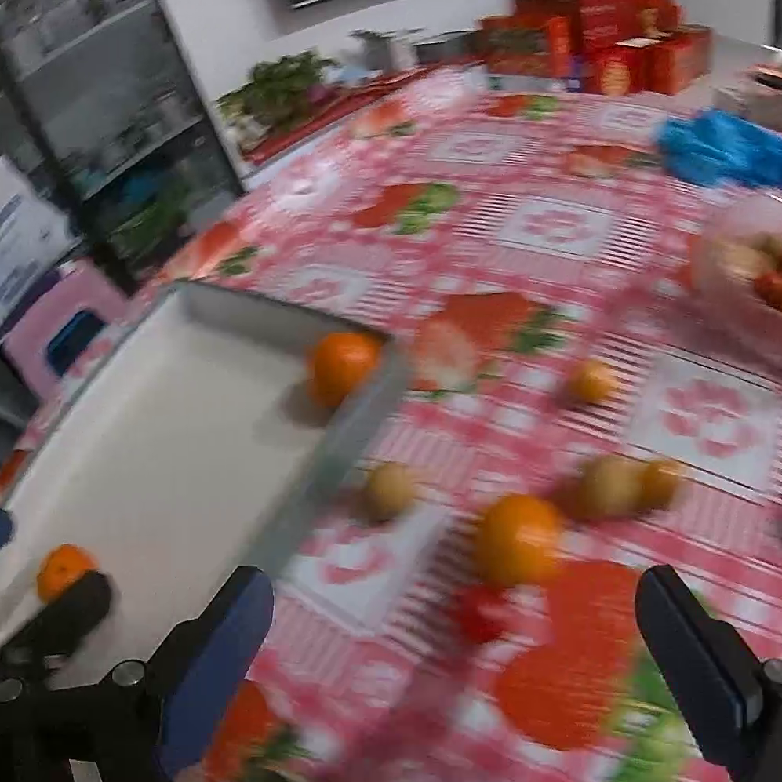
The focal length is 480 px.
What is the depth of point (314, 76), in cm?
129.9
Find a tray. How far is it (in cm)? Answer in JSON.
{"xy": [191, 461], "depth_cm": 24.6}
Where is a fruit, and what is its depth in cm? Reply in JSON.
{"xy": [518, 532], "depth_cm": 16.4}
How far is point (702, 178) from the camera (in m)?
0.317
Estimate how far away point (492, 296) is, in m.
0.278
